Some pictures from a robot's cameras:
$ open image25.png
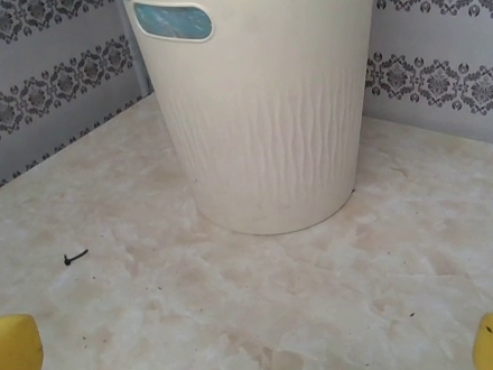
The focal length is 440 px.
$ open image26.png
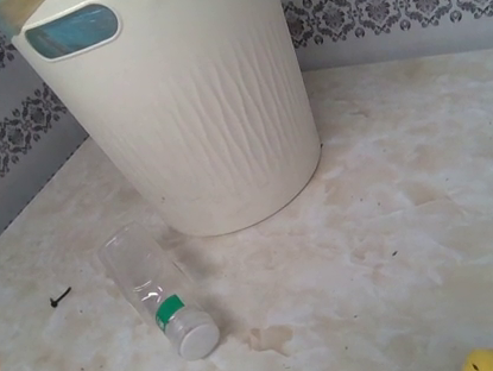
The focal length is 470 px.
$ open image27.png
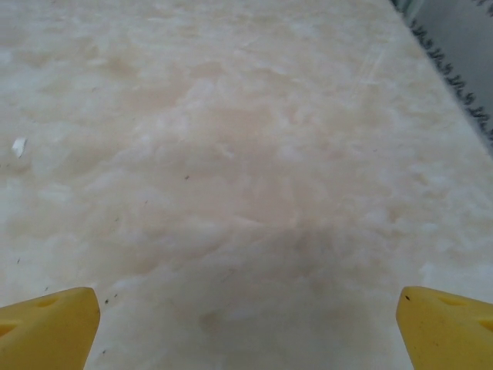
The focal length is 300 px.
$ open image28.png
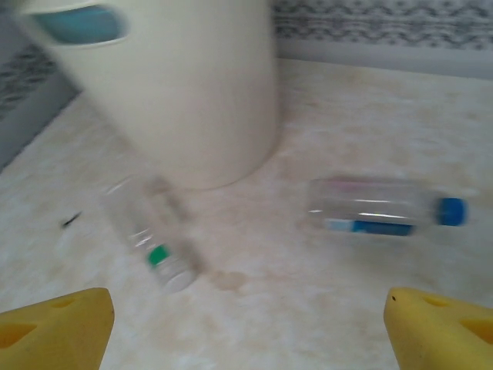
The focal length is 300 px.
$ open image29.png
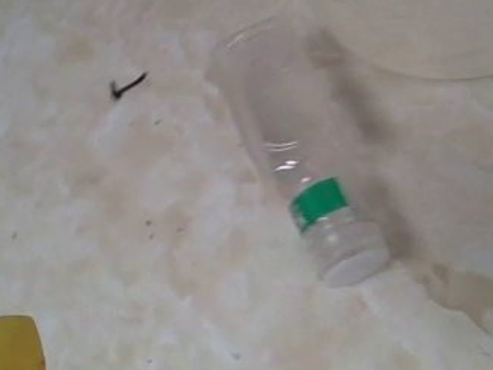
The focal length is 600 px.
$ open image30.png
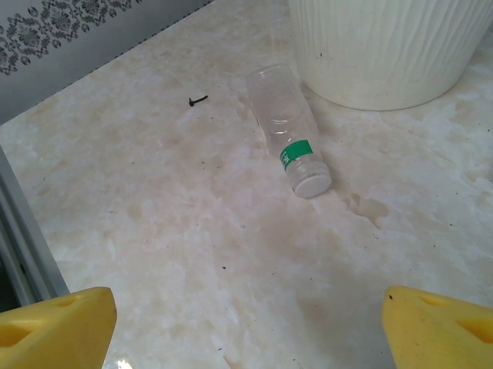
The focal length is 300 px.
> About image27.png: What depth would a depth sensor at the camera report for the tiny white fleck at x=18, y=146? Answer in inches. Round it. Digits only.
9
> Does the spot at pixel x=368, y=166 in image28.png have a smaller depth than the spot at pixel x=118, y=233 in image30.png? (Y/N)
N
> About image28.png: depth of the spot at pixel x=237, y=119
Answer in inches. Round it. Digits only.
14
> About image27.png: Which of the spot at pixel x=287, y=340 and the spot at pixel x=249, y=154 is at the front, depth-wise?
spot at pixel x=287, y=340
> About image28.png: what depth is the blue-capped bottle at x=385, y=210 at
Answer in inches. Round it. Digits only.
15
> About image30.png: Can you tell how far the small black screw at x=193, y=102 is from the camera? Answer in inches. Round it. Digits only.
17
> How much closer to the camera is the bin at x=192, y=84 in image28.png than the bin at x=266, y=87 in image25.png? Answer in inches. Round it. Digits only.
4
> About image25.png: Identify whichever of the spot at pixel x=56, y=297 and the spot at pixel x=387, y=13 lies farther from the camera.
spot at pixel x=387, y=13
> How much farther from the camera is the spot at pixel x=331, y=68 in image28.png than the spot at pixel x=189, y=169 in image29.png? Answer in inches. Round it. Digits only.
5
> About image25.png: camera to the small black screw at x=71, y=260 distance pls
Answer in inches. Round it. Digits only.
21
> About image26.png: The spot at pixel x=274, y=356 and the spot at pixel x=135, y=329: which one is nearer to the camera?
spot at pixel x=274, y=356
